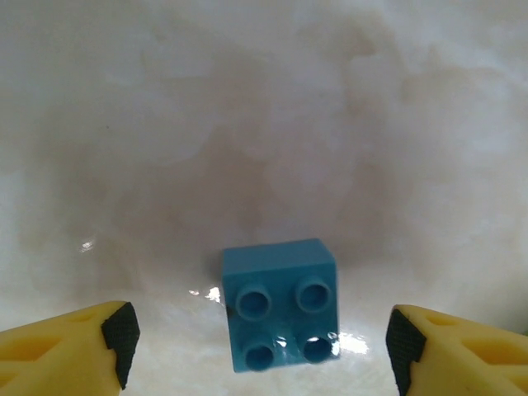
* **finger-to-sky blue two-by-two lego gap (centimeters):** 0.9
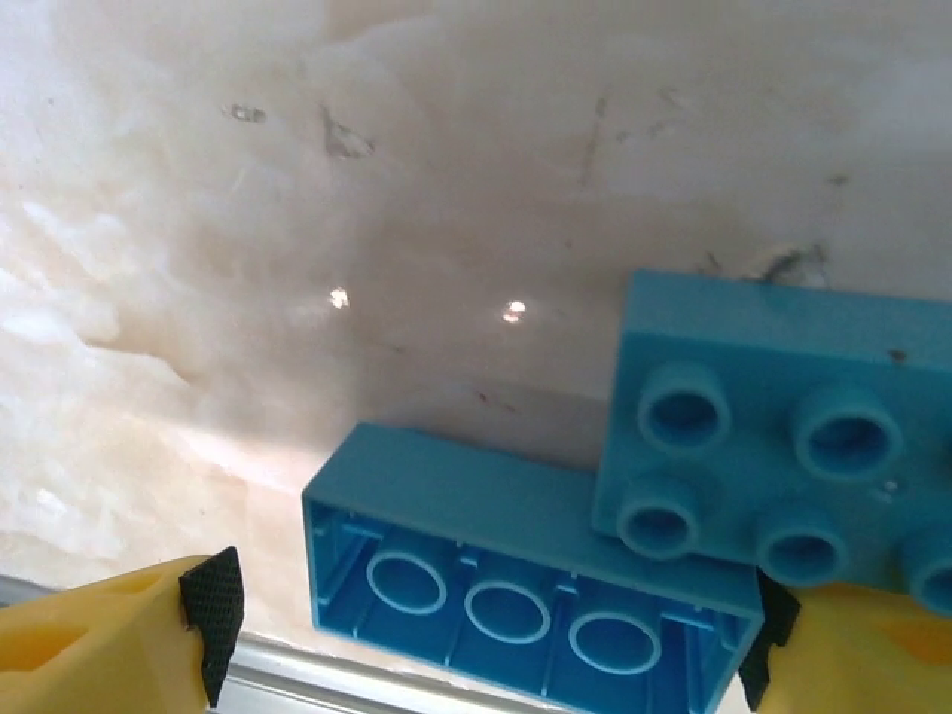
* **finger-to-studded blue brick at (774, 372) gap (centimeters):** 5.5
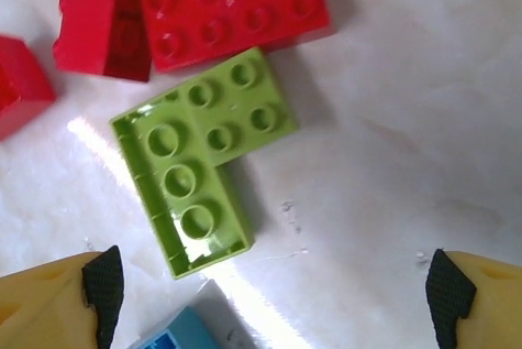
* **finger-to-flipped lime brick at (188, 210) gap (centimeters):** 7.4
